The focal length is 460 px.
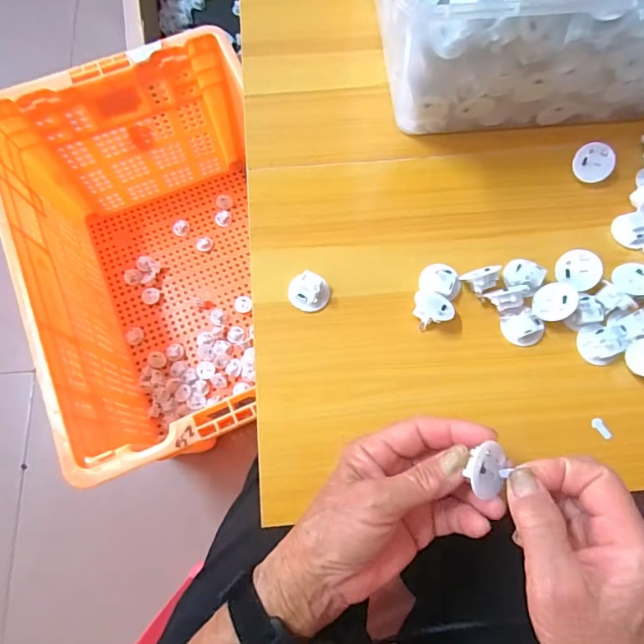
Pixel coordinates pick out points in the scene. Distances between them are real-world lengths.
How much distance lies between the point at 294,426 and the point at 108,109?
2.130 ft

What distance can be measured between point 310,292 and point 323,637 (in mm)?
233

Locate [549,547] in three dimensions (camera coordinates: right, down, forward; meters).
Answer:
(0.113, 0.112, 0.229)

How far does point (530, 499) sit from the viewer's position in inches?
9.57

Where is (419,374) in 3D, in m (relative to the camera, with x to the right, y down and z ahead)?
(0.076, 0.041, 0.360)

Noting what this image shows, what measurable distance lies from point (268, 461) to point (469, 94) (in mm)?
332

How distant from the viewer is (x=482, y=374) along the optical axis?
0.36 metres

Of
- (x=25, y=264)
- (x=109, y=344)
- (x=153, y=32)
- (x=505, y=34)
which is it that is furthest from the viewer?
(x=153, y=32)

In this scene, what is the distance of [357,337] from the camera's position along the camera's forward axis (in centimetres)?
36.8

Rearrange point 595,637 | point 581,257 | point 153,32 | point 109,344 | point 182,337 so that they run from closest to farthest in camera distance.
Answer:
1. point 595,637
2. point 581,257
3. point 109,344
4. point 182,337
5. point 153,32

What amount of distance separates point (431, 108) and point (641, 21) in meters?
0.15

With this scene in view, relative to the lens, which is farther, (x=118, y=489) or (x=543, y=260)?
(x=118, y=489)

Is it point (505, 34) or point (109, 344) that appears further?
point (109, 344)

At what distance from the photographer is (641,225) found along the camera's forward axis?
38.8cm

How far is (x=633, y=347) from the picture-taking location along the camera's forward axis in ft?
1.18

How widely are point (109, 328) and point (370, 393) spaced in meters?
0.61

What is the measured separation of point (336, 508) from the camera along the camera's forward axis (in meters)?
0.27

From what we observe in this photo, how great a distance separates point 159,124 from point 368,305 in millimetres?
627

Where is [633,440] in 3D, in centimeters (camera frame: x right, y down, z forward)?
(23.4, 8.9, 34.6)

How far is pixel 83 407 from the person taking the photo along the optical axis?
23.52 inches

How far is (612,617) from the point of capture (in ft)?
0.70

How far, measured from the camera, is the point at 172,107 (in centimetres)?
78.2
